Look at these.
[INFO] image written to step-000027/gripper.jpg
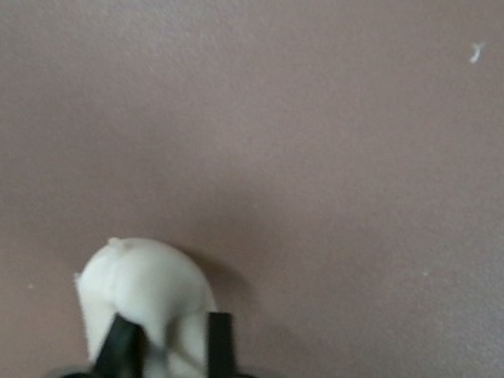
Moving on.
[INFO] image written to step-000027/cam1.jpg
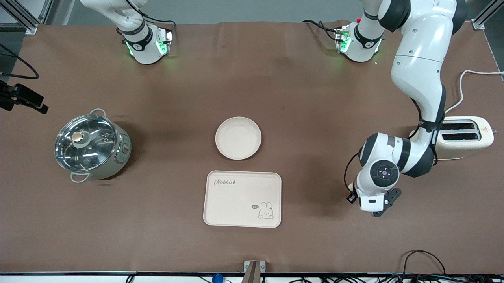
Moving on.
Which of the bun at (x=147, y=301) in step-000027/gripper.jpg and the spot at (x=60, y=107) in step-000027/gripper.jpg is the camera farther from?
The spot at (x=60, y=107) in step-000027/gripper.jpg
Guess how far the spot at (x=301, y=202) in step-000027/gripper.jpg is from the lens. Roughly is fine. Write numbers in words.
Nineteen centimetres
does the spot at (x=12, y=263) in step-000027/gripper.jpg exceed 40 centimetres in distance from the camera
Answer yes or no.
No
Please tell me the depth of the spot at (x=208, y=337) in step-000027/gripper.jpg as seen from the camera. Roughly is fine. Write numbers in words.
Fifteen centimetres
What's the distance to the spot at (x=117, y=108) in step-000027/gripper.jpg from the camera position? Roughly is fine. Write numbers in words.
Nineteen centimetres
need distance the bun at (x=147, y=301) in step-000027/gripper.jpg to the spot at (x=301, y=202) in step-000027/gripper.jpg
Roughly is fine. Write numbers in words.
Six centimetres
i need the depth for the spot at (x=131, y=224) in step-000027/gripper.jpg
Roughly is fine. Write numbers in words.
Nineteen centimetres
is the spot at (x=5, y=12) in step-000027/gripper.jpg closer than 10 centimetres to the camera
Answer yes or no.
No
